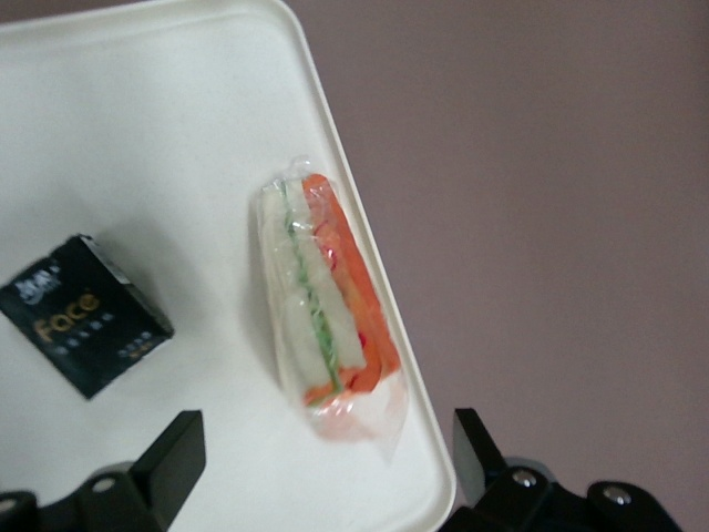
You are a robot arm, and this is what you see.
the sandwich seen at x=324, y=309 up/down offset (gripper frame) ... 1.9cm up
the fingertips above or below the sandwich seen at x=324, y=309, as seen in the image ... Below
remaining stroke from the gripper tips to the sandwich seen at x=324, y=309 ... 8.4cm
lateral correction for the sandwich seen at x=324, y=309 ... Left
